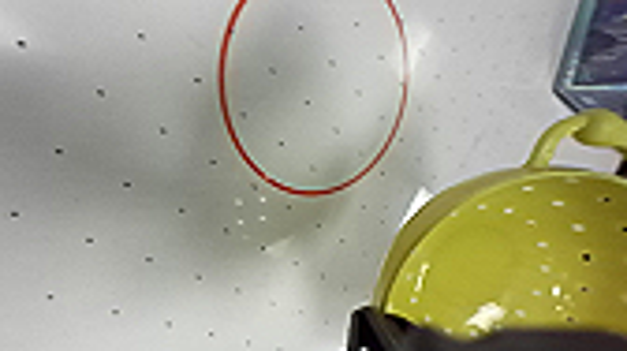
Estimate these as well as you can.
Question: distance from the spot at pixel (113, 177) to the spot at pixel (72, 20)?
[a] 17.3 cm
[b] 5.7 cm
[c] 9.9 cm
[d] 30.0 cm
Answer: b

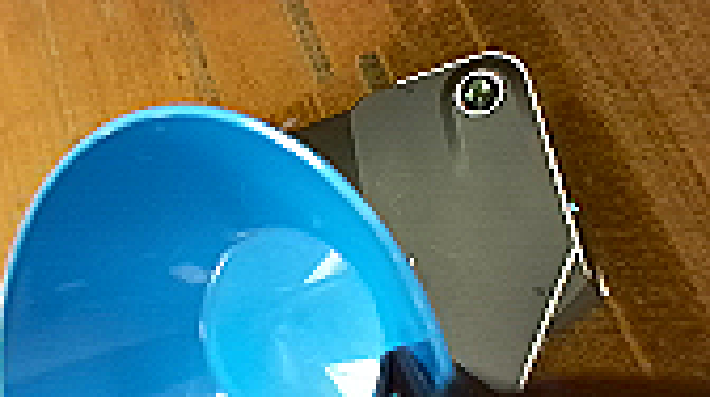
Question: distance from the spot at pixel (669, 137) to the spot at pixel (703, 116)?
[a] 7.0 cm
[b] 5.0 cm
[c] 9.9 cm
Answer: b

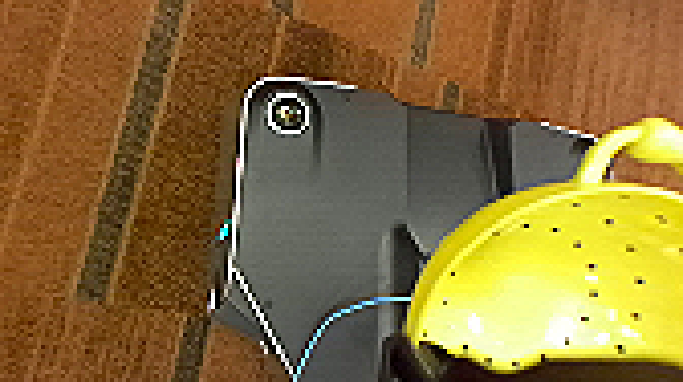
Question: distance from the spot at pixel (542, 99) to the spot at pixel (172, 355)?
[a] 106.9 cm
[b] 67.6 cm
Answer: a

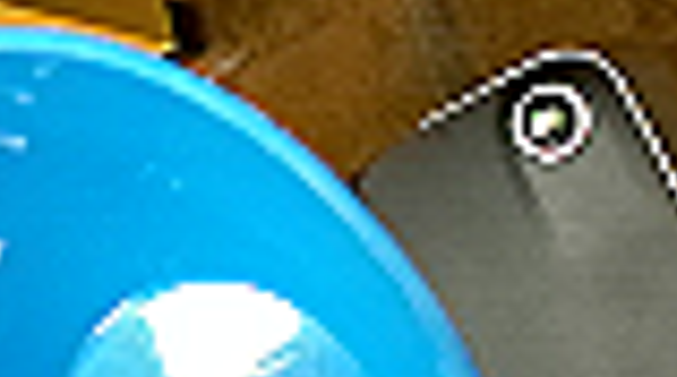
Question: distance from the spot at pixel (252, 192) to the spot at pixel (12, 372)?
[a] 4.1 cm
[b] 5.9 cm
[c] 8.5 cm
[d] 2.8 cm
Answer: c

